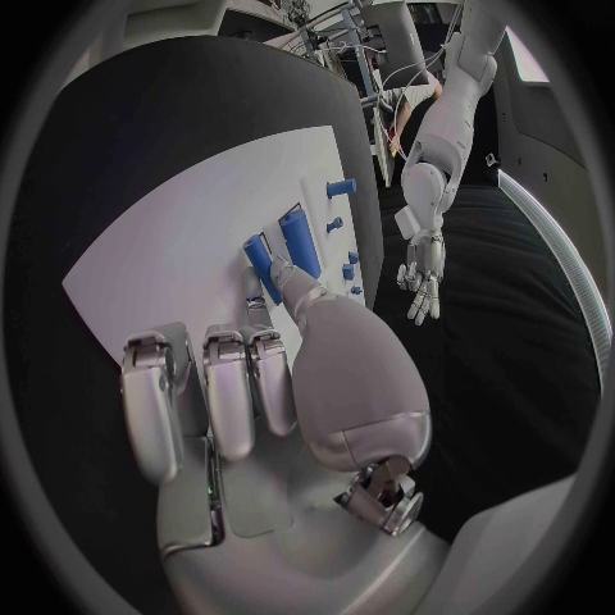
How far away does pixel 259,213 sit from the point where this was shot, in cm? 14.8 cm
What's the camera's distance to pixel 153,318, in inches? 3.3 in
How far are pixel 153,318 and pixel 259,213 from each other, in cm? 11.2 cm
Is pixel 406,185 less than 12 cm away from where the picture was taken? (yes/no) no
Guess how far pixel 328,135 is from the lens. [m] 0.246 m
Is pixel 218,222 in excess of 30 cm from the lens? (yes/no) no
